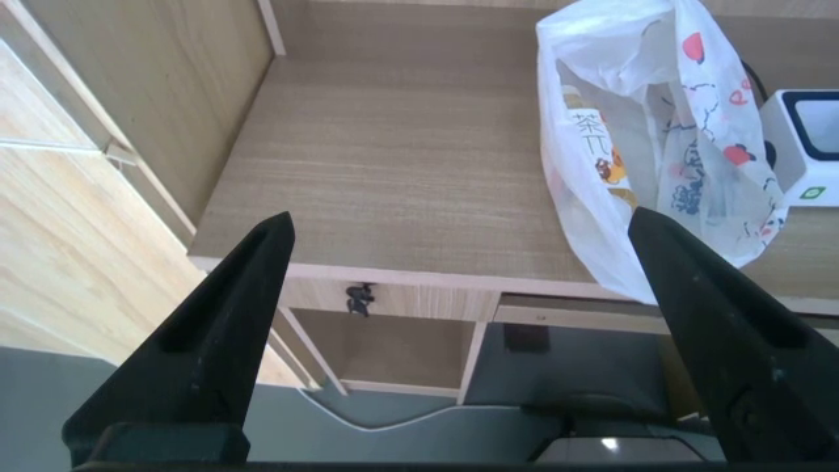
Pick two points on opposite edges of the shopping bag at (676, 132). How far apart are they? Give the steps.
True size ≈ 22.6 cm
Endpoints: (544, 175), (756, 107)
Apparent size = sqrt((756 - 544)^2 + (175 - 107)^2) = 223 px
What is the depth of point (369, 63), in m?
0.589
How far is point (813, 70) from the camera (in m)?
0.596
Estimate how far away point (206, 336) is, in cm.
8.8
